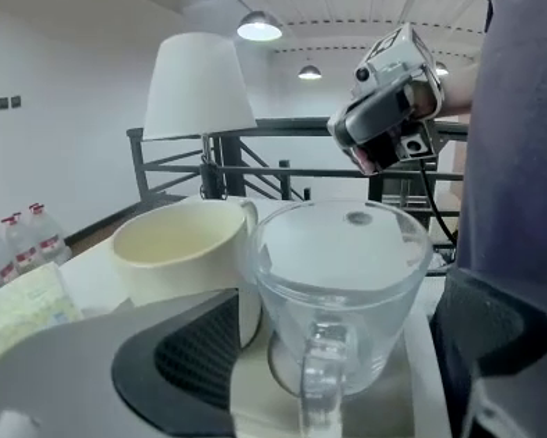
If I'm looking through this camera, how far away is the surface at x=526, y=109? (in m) 0.064 meters
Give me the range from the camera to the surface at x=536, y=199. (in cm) 7.0 centimeters
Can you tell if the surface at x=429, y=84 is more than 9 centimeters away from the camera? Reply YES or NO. YES
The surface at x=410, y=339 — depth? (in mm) 182 millimeters
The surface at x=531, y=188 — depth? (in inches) 2.9 inches
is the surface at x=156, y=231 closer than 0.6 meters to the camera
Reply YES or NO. YES
